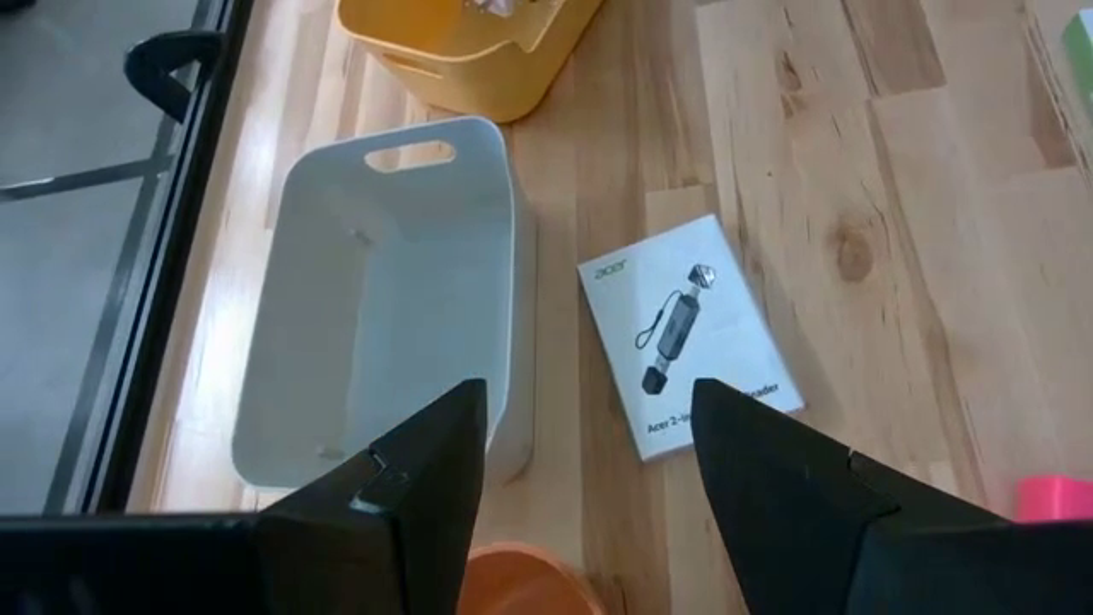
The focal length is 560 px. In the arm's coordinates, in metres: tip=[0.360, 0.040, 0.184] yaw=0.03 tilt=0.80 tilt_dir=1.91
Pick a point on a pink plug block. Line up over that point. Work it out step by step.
Pink plug block: pixel (1052, 496)
Where the gripper would land: (686, 493)
Offset right in the picture ≈ 0.145 m
Offset up in the picture ≈ -0.007 m
Picture right, in the arm's axes = (cos(yaw), sin(yaw)) = (cos(0.03), sin(0.03)) = (1.000, 0.030)
Picture up, in the arm's axes = (-sin(yaw), cos(yaw)) = (-0.030, 1.000)
Move = offset right · picture right + offset up · picture up = 0.145 · (1.000, 0.030) + (-0.007) · (-0.030, 1.000) = (0.145, -0.003) m
New position = tip + move = (0.360, 0.040) + (0.145, -0.003) = (0.505, 0.037) m
Length of the move = √(0.145² + (-0.003)²) = 0.145 m
Lined up already (within 0.02 m)? 0.145 ≥ 0.02, so no
